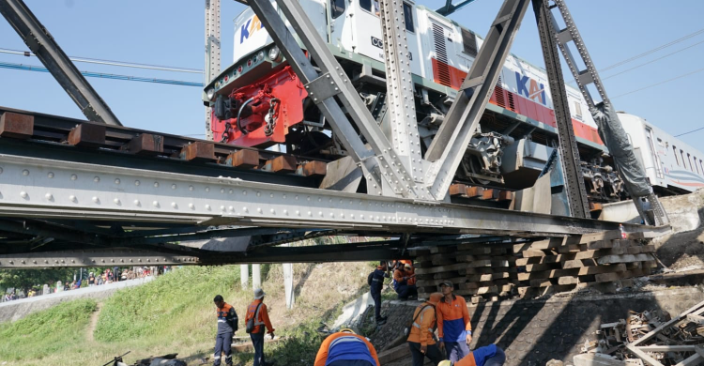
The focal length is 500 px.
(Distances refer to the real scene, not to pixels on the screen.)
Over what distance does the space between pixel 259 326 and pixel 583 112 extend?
471 inches

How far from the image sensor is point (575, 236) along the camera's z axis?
726 centimetres

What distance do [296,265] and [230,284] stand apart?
3378 mm

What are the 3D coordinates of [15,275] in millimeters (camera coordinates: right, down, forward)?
(-27917, 7670, 41844)

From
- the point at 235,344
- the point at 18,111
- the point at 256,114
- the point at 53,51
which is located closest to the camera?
the point at 18,111

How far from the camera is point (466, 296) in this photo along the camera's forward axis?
358 inches

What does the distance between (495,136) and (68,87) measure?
748 centimetres

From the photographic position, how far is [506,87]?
11180 mm

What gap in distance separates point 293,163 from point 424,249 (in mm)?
4925

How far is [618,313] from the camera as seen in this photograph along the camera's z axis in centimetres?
688

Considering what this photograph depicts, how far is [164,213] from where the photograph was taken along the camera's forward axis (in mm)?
3027

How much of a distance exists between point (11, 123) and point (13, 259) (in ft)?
9.38

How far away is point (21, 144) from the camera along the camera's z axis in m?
3.63

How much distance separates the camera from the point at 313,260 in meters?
7.69

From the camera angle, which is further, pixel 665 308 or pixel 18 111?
pixel 665 308

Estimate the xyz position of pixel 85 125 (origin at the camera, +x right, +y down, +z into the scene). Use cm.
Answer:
(-197, -43, 374)

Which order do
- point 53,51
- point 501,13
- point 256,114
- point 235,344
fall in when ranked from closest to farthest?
point 53,51
point 501,13
point 256,114
point 235,344

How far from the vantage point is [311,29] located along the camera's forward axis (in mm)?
4055

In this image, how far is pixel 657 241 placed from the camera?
401 inches

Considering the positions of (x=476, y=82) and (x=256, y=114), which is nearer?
(x=476, y=82)

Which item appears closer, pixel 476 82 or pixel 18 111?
pixel 18 111

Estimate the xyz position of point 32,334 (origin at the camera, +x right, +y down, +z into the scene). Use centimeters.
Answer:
(-1531, 726, 2416)

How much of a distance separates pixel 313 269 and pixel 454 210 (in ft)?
49.3
